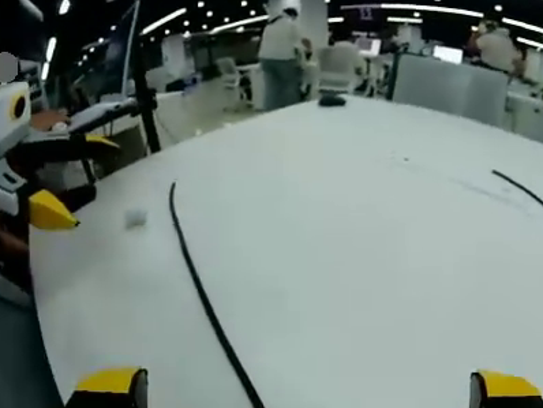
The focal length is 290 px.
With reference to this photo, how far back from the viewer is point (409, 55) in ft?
3.20

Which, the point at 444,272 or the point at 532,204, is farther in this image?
the point at 532,204

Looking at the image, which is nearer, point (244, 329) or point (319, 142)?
point (244, 329)

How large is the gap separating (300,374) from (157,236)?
25.1 centimetres

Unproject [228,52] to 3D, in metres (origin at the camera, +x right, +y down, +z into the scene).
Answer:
(-0.949, -3.210, 5.470)

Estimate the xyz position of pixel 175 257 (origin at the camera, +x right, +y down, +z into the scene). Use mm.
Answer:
(-108, 57, 308)

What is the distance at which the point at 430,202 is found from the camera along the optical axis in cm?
35.4

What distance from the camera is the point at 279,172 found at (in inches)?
18.75

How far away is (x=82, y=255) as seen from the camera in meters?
0.33

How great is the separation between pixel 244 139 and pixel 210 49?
575.9cm

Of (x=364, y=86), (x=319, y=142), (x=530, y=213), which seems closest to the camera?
(x=530, y=213)

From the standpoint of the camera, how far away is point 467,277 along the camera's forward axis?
0.746 feet

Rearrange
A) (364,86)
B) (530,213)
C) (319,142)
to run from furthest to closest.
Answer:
(364,86) → (319,142) → (530,213)

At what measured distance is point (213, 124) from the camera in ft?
12.94

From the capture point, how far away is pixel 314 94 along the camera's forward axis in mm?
3463

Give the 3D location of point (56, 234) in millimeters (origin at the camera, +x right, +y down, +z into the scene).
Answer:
(-369, 39, 392)

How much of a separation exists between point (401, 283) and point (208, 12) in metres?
6.58

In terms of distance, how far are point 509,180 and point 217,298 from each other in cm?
52.5

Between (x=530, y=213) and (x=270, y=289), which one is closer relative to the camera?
(x=270, y=289)

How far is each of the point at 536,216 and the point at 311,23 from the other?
20.825 ft

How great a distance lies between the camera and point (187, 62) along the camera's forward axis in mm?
5186

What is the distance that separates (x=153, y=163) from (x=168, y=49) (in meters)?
5.58

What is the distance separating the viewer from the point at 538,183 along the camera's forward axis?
0.39 meters
